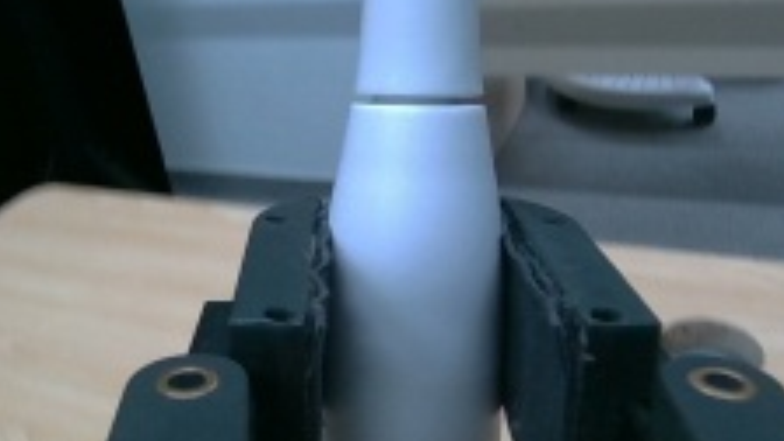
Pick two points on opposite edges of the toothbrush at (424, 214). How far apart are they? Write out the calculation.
Actual size: about 2.1 cm
Opposite edges: (330, 211), (498, 218)
Size in pixels = sqrt((498 - 330)^2 + (218 - 211)^2) = 168 px
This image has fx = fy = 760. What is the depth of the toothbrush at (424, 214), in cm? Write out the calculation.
Distance from the camera = focal length * actual size / size in pixels = 760 * 2.1 / 168 = 9.5 cm
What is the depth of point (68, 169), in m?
1.663
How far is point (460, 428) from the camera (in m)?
0.094
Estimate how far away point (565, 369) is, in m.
0.077
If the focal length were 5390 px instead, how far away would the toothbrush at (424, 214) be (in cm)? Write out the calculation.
Distance from the camera = focal length * actual size / size in pixels = 5390 * 2.1 / 168 = 67.4 cm
